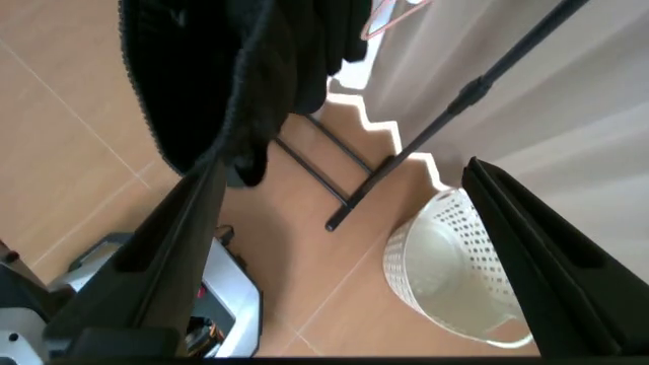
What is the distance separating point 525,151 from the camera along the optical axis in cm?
88.3

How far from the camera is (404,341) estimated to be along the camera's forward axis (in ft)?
3.964

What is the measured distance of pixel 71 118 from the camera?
48.31 inches

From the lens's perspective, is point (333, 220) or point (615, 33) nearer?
point (615, 33)

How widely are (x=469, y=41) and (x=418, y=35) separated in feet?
0.407

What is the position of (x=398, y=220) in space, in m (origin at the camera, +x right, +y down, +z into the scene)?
(0.288, 0.142, 1.313)

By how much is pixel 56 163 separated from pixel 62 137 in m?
0.102

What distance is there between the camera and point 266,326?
1153 mm

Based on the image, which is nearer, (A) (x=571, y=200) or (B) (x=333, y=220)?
(A) (x=571, y=200)

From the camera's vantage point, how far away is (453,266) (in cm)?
127.8

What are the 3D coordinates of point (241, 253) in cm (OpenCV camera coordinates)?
(-30.1, 25.1, 119.8)

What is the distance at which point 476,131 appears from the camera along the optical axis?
1052 mm

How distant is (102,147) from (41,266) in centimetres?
44.9

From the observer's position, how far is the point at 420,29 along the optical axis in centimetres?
79.4

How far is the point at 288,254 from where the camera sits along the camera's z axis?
1221 mm

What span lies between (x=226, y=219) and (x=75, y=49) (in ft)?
3.012

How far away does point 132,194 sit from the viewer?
119.8 cm

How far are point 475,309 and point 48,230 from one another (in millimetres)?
1466

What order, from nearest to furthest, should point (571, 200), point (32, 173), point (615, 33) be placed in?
point (615, 33)
point (571, 200)
point (32, 173)

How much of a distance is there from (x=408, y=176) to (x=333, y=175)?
31.4 cm

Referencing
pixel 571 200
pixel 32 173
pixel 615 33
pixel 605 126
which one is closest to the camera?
pixel 615 33

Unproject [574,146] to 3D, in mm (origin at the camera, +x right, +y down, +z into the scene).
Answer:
(589, -90, 779)
